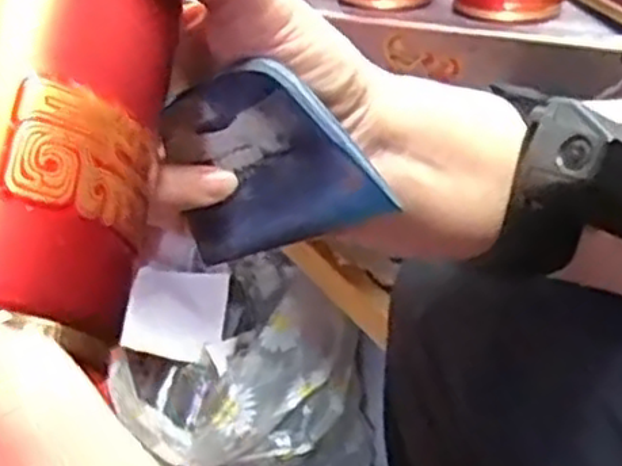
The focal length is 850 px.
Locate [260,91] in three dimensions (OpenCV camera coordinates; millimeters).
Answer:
(-15, -42, 251)

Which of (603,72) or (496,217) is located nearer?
(496,217)

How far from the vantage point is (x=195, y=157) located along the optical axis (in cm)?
27.2

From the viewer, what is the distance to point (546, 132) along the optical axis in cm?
28.1

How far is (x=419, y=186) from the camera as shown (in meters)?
0.290

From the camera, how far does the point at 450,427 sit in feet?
1.389

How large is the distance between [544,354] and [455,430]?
56 millimetres

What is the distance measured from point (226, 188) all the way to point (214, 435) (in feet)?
1.962

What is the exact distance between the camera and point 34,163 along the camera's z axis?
182 millimetres

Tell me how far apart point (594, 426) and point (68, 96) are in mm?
292

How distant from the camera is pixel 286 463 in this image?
87.7cm

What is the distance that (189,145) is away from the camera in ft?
0.888

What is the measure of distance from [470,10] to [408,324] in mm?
272

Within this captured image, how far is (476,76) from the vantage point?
0.568 meters

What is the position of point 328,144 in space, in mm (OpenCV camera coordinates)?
(5, -26, 250)

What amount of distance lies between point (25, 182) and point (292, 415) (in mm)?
701

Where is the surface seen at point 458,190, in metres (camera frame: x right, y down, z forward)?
(0.049, -0.015, 0.296)

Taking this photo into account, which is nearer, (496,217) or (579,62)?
(496,217)

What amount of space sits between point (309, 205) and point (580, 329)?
0.182m

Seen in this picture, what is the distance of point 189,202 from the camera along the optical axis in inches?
10.46
